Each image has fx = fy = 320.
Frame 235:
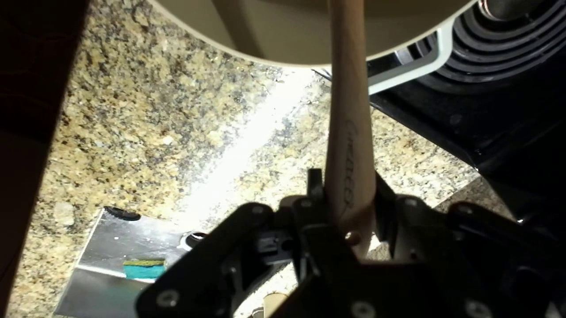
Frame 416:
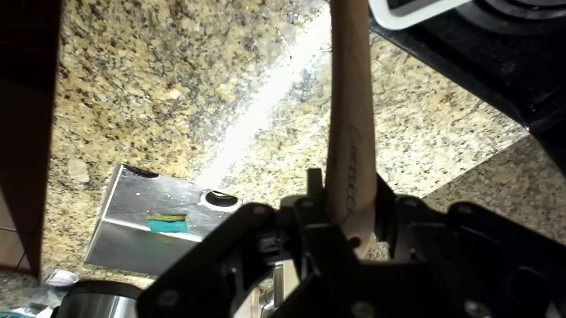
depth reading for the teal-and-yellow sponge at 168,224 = 98cm
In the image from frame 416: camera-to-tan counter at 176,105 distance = 43cm
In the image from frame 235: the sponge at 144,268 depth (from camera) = 95cm
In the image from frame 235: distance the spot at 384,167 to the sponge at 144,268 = 78cm
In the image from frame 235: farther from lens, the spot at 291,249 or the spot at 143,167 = the spot at 143,167
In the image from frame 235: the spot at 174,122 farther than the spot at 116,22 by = 9cm
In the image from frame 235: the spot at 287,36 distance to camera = 25cm
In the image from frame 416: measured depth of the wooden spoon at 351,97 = 14cm
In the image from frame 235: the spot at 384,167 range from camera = 53cm
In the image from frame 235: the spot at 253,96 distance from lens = 42cm
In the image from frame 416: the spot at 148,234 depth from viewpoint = 102cm
